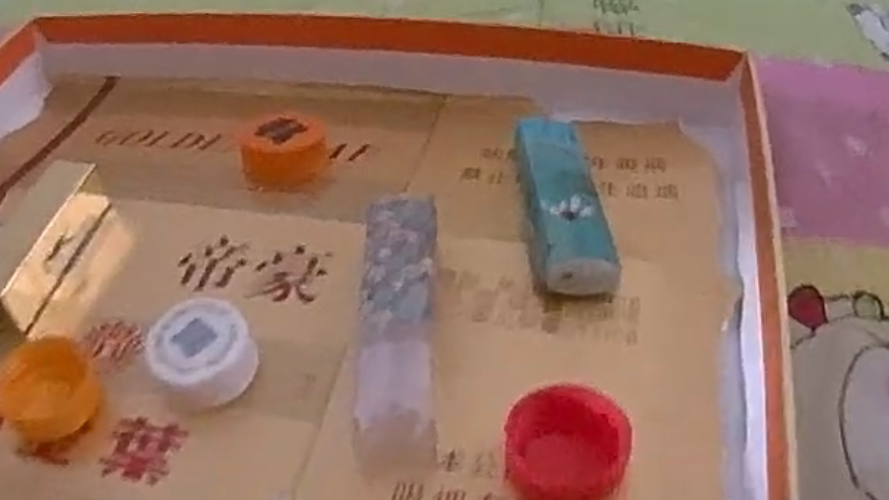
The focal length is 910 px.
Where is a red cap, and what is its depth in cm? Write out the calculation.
Location: (567, 440)
Endpoints: (503, 450), (631, 450)
Span in pixels = 631 - 503 = 128 px
True span ≈ 3.1 cm
Distance = focal length × true span / span in pixels = 910 × 3.1 / 128 = 22.0 cm
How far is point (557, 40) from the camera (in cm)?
32.4
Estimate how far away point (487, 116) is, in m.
0.336
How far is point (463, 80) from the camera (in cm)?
33.9
